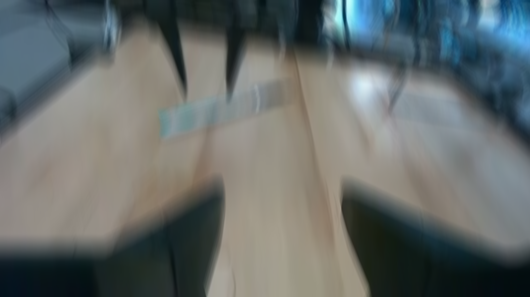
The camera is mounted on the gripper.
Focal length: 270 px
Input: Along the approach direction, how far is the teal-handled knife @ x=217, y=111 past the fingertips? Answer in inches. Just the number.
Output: 10.3
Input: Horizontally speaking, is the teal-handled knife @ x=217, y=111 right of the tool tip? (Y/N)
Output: N.
